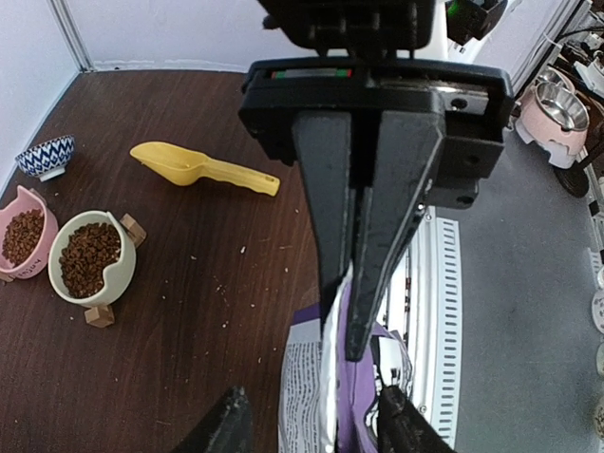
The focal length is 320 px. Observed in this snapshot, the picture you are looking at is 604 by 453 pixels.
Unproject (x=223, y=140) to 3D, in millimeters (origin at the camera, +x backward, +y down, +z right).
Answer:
(-502, -142, -129)

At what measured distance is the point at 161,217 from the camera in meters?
0.435

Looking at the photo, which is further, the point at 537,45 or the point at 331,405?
the point at 537,45

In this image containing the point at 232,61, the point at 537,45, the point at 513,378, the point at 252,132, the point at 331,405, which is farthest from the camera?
the point at 232,61

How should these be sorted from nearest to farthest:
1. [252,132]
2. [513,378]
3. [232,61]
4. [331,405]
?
[331,405], [252,132], [513,378], [232,61]

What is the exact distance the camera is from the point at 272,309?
388mm

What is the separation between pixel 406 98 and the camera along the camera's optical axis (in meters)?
0.090

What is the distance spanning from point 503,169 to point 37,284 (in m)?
0.829

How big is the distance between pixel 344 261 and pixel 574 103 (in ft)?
2.380

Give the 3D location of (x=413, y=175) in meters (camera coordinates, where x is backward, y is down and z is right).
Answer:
(-0.087, -0.015, 0.032)

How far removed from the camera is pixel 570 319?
393 mm

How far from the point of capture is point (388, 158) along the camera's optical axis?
8.9 centimetres

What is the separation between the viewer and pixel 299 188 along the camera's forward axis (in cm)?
46.7

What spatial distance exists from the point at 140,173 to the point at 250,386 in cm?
36.2

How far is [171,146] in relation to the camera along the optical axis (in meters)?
0.446

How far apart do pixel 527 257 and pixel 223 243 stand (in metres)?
0.483

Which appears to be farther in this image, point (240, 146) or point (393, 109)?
point (240, 146)

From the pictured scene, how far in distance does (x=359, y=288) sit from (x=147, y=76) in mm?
682

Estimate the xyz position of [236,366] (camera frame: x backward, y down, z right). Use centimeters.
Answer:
(-35.5, 16.7, -7.9)

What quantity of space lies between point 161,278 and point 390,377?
341 millimetres

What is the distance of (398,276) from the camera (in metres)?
0.416

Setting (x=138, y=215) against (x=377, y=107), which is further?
(x=138, y=215)

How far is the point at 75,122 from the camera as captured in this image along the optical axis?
0.514 m
